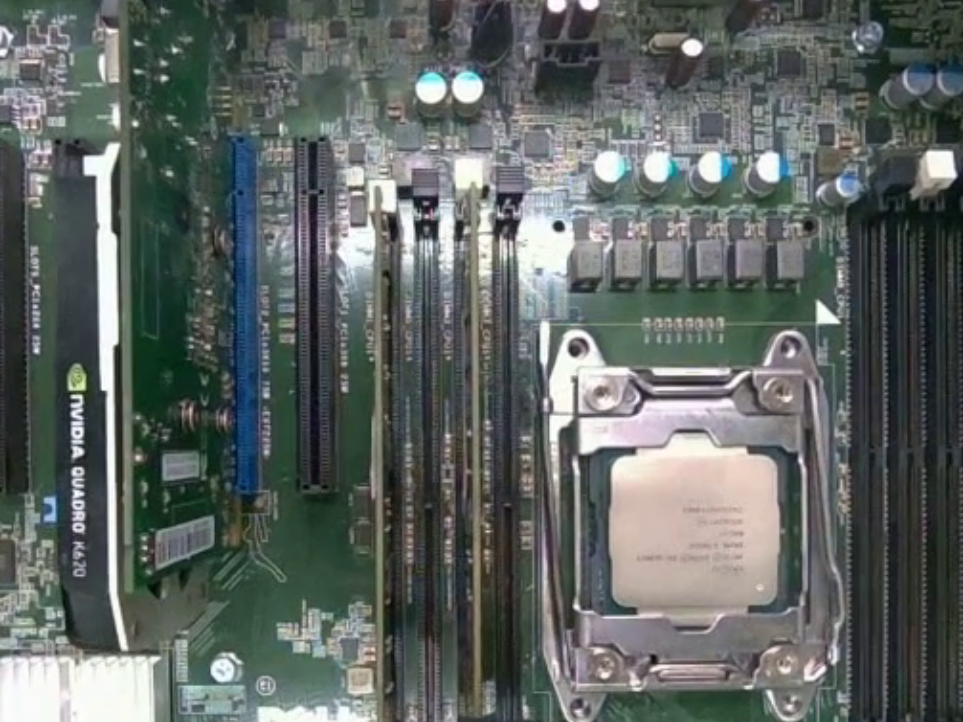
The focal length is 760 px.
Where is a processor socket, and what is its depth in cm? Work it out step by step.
Location: (690, 531)
Edge pixels: (692, 368), (692, 688)
Apparent size = 688 - 368 = 320 px
True size ≈ 8.2 cm
Depth = focal length * true size / apparent size = 760 * 8.2 / 320 = 19.5 cm
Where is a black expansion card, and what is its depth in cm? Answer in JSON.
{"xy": [85, 433], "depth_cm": 12.9}
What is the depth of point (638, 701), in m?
0.199
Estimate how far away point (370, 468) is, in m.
0.197
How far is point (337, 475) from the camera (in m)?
0.197
